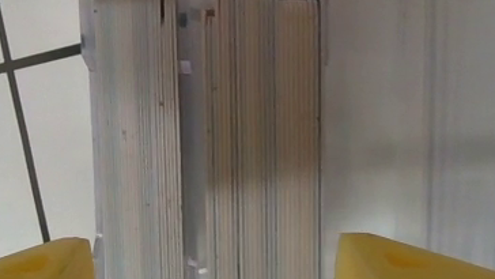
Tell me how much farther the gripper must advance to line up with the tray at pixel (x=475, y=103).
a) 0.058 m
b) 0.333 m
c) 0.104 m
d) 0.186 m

a) 0.058 m

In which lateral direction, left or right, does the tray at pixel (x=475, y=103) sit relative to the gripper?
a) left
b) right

b) right

